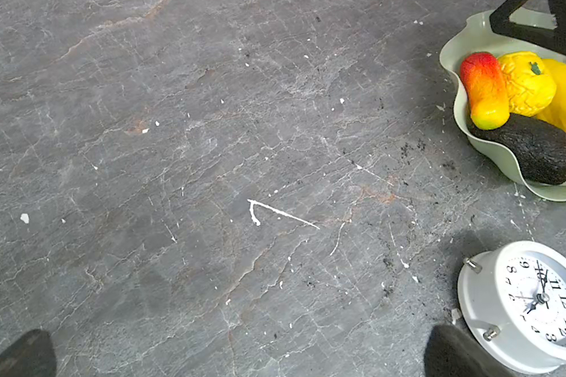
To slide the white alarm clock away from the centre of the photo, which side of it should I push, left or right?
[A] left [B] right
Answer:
[A] left
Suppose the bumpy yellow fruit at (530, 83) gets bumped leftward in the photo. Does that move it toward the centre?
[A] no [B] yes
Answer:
[B] yes
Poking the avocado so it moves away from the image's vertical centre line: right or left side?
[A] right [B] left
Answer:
[B] left
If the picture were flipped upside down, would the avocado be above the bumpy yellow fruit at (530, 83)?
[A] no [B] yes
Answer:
[B] yes
